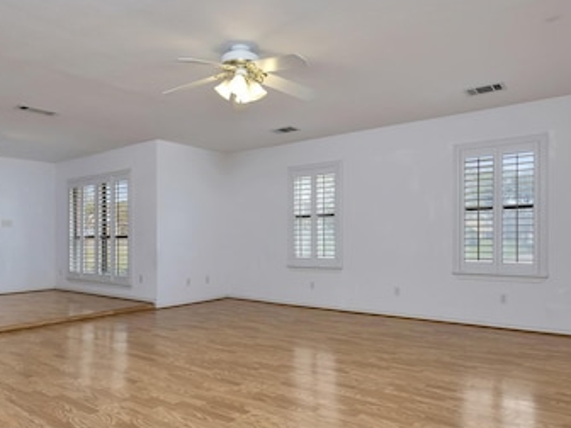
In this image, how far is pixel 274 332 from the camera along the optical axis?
17.8ft

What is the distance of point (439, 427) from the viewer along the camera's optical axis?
8.63 feet

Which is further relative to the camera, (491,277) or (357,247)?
(357,247)

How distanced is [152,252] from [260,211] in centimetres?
198

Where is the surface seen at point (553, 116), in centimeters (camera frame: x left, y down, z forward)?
(-305, -110, 535)

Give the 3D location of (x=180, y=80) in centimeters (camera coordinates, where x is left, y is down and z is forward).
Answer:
(104, -131, 455)

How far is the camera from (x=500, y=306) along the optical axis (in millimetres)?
5579

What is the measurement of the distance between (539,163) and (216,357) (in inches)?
167

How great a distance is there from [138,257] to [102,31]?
15.1ft

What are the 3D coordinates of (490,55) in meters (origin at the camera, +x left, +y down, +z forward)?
(-1.75, -1.35, 4.03)

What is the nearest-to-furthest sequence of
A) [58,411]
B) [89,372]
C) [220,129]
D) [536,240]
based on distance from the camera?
[58,411] → [89,372] → [536,240] → [220,129]

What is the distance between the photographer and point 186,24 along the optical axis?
3.34 meters

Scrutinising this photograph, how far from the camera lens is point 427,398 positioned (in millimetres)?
3126

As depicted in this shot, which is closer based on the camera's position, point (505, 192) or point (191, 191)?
point (505, 192)

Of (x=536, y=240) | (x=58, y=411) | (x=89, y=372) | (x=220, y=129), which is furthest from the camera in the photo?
(x=220, y=129)

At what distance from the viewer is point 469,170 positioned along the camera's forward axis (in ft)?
19.3

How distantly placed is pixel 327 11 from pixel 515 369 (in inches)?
128

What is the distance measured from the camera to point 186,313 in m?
6.68

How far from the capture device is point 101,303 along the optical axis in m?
7.33

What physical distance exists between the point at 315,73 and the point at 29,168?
6928 millimetres

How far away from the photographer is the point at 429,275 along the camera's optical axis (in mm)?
6098

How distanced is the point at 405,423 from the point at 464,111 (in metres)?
4.33

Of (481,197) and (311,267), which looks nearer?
(481,197)
